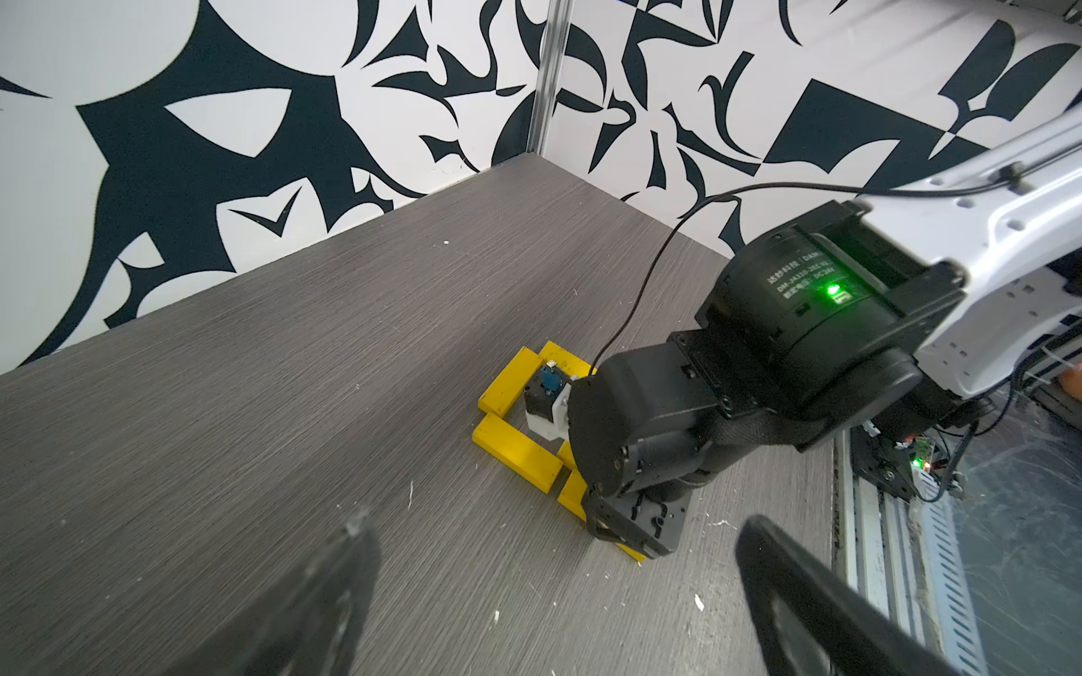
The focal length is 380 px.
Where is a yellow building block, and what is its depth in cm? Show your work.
Pixel: (497, 437)
Edge pixels: (480, 424), (555, 478)
Size in the image = sqrt((555 - 480)^2 + (478 - 424)^2) = 92 px
Real size ≈ 8.9 cm
Distance from the camera = focal length * real size / size in the image = 380 * 8.9 / 92 = 36.8 cm
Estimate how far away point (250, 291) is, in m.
0.44
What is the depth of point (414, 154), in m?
0.61
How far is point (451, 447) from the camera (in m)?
0.37
